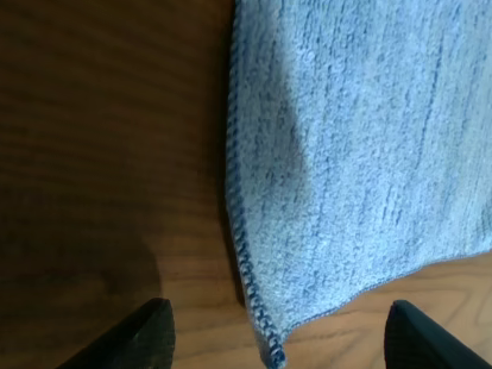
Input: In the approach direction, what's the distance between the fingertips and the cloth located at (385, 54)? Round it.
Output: 9cm forward.
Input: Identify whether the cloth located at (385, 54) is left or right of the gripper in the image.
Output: The answer is right.
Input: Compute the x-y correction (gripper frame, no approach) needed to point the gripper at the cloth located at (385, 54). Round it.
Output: You'd move 4cm right and 5cm up.
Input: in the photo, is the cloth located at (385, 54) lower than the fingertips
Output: No.
